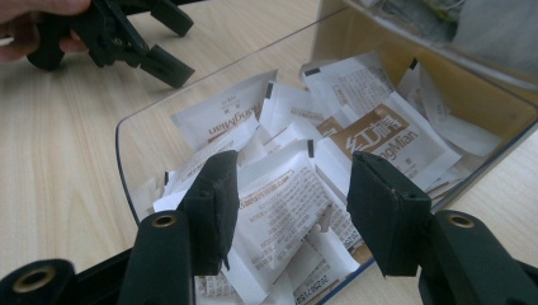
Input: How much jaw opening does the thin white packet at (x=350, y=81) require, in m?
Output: 0.045 meters
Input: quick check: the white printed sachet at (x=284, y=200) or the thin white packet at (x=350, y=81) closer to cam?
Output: The white printed sachet
